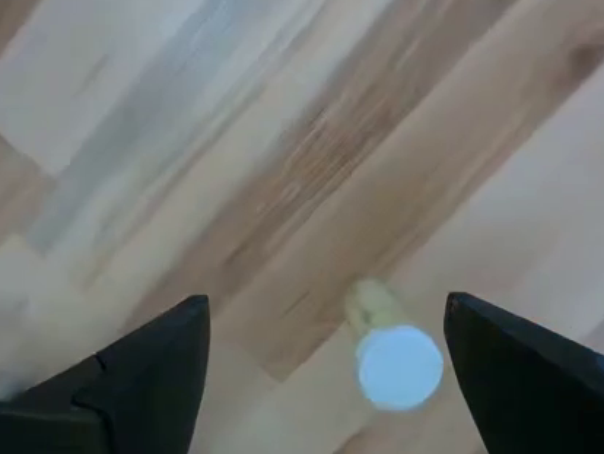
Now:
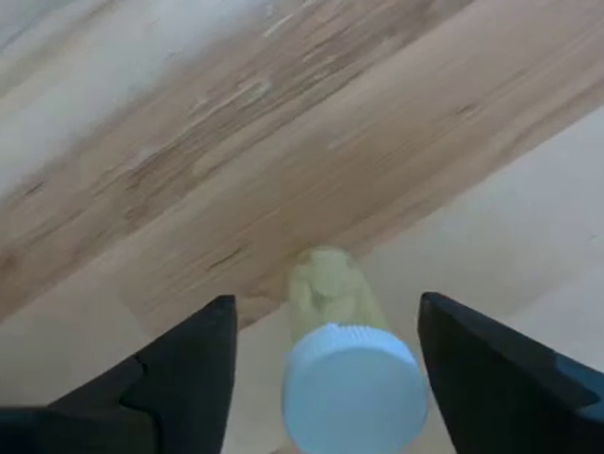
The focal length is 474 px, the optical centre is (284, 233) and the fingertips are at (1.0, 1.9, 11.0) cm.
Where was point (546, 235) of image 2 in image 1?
[511, 236]
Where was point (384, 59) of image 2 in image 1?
[372, 151]
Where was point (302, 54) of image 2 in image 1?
[319, 162]
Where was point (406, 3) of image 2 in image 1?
[376, 116]
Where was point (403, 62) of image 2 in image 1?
[384, 150]
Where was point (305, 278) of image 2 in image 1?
[355, 302]
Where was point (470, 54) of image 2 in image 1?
[425, 136]
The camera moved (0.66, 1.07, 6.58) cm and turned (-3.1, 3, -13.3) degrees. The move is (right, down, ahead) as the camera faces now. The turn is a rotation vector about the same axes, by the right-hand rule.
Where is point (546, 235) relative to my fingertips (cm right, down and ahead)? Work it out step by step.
In image 1: (511, 236)
Lens distortion: small
With the camera's turn undone = (511, 236) rotated by (3.1, -3, 13.3) degrees = (477, 259)
Shift in x = 477 - 546 = -69 px
Pixels from centre = 477 - 284 = 193 px
Depth = (focal length * move right - pixels from centre * move ahead) / shift = (474 * 0.66 - 193 * 6.58) / (-69) = (312.84 - 1269.94) / (-69) = -957.1 / (-69) = 13.9 cm
Right of the camera = (x - centre x) * depth / focal length = (546 - 284) * 13.9 / 474 = 7.7 cm
Down from the camera = (y - centre y) * depth / focal length = (235 - 233) * 13.9 / 474 = 0.1 cm
Offset = (right, down, depth) - fingertips = (7.7, 0.1, 13.9) - (1.0, 1.9, 11.0) = (6.7, -1.8, 2.9) cm
Would the fingertips close on that exact spot? no
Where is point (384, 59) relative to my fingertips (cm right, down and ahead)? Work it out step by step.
In image 1: (372, 151)
Lens distortion: small
With the camera's turn undone = (372, 151) rotated by (3.1, -3, 13.3) degrees = (367, 145)
Shift in y = 145 - 59 = 86 px
Pixels from centre = 145 - 233 = -88 px
Depth = (focal length * move down - pixels from centre * move ahead) / shift = (474 * 1.07 - (-88) * 6.58) / 86 = (507.18 - (-579.04)) / 86 = 1086.22 / 86 = 12.6 cm
Right of the camera = (x - centre x) * depth / focal length = (384 - 284) * 12.6 / 474 = 2.7 cm
Down from the camera = (y - centre y) * depth / focal length = (59 - 233) * 12.6 / 474 = -4.6 cm
Offset = (right, down, depth) - fingertips = (2.7, -4.6, 12.6) - (1.0, 1.9, 11.0) = (1.7, -6.5, 1.6) cm
Would the fingertips close on that exact spot? no
